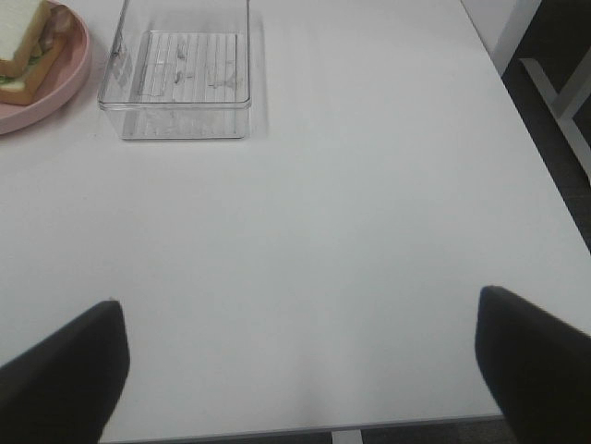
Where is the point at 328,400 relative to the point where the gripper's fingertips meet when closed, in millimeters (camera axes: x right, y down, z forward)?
(22, 100, 191)

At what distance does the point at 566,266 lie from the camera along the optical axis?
14.98 inches

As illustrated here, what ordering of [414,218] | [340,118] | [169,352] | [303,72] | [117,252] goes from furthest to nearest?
1. [303,72]
2. [340,118]
3. [414,218]
4. [117,252]
5. [169,352]

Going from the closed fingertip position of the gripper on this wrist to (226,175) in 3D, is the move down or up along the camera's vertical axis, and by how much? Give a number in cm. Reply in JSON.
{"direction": "up", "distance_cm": 5.8}

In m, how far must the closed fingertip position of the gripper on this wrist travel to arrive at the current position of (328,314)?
0.23

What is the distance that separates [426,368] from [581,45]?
6.236 ft

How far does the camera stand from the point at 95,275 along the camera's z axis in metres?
0.36

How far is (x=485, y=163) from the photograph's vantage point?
44.2 cm

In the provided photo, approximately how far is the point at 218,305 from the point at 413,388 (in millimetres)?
150

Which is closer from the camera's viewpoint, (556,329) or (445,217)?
(556,329)

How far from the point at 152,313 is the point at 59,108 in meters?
0.24

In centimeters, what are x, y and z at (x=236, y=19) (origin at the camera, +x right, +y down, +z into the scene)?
(-6.9, -22.1, 55.5)

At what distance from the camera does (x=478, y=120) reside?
1.562ft

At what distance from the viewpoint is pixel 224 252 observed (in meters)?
0.37

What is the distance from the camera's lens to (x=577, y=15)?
1.90 m

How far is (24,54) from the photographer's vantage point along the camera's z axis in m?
0.45

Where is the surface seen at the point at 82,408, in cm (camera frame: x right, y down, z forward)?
(-4.4, 4.2, 9.7)

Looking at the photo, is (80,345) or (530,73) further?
(530,73)

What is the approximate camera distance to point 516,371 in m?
0.10

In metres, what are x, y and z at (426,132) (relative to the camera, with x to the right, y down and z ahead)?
(0.131, -0.072, 0.462)

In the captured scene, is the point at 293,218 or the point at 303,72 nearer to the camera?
the point at 293,218

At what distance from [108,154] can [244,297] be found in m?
0.19

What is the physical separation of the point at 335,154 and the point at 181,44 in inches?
9.00

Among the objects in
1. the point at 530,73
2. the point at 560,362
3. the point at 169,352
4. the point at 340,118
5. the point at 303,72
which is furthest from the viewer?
the point at 530,73

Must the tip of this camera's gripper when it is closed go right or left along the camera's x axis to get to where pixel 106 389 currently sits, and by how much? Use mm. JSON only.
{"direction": "left", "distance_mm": 43}

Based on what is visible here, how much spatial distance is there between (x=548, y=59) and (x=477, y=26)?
4.574ft

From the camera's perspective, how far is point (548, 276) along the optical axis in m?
0.37
